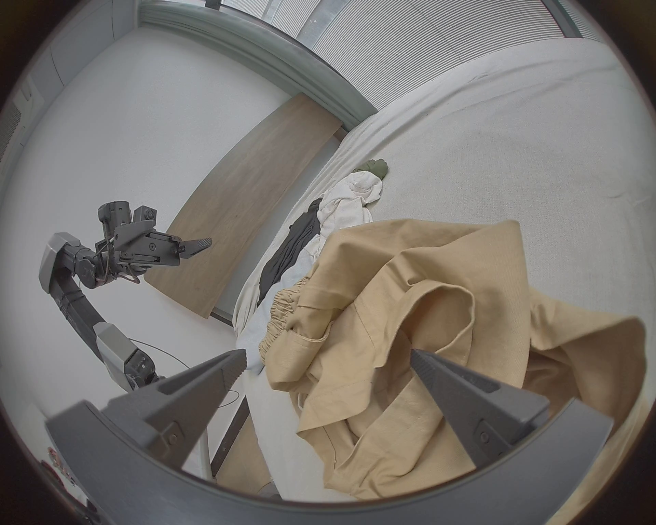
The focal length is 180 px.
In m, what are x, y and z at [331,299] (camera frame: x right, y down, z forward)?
(0.003, 0.031, 0.148)

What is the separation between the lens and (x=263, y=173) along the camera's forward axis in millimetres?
866

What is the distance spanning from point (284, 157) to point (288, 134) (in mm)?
179

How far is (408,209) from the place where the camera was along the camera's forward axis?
251 millimetres

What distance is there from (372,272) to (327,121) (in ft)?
4.33

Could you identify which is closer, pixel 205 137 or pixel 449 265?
pixel 449 265

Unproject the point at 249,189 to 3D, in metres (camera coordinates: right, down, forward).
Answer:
(-0.406, -0.382, 0.837)

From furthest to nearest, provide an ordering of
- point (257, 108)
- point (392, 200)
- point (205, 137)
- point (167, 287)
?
point (257, 108), point (205, 137), point (167, 287), point (392, 200)

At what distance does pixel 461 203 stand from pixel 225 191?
954 millimetres

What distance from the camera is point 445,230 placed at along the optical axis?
13.7 centimetres

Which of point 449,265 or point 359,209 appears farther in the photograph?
point 359,209

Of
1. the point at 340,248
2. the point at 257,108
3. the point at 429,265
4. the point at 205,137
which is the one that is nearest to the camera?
the point at 429,265

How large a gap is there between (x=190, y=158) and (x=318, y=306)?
43.64 inches

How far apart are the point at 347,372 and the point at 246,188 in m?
0.96

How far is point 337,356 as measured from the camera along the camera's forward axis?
0.432 ft

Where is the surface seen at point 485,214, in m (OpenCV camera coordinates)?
(0.168, -0.052, 0.145)

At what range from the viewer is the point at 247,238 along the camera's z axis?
0.84 meters

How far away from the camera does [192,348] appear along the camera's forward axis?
764 millimetres

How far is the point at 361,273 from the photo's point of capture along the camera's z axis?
164 millimetres

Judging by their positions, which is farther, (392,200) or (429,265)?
(392,200)

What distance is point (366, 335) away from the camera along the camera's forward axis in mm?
138

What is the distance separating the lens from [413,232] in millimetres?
175

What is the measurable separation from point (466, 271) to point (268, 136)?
45.62 inches
